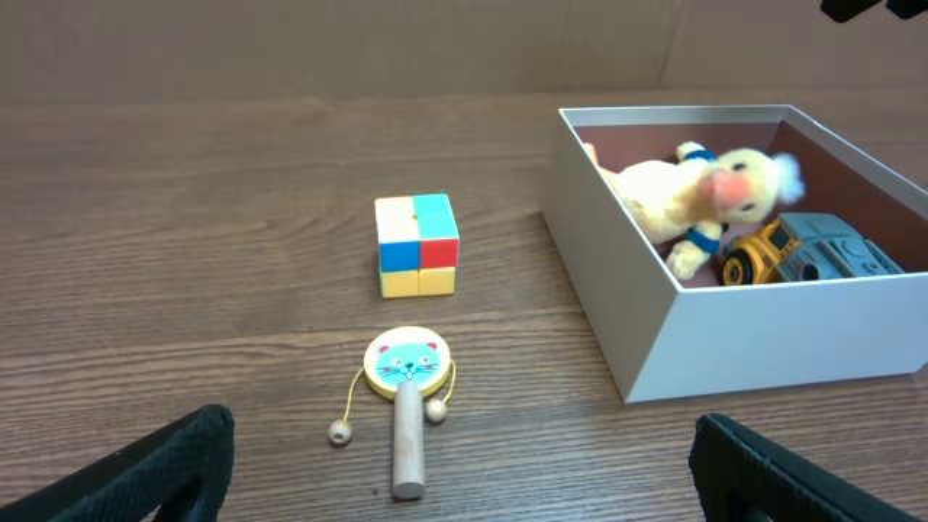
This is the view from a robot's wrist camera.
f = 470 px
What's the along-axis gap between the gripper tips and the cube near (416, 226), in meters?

About 0.207 m.

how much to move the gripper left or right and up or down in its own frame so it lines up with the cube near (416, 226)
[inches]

1.2 in to the left and 1.5 in down.

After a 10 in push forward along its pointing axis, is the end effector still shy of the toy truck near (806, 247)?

No.

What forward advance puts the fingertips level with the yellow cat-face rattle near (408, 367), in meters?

About 0.142 m.

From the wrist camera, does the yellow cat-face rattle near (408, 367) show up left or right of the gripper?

Left.

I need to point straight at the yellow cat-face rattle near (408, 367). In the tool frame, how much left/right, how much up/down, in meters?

0.031 m to the left and 0.098 m down.

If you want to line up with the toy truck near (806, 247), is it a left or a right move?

Right.

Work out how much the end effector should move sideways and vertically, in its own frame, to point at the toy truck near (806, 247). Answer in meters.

0.203 m to the right and 0.041 m down.

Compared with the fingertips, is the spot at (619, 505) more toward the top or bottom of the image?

Bottom.

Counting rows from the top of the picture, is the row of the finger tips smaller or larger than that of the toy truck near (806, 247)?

Larger.

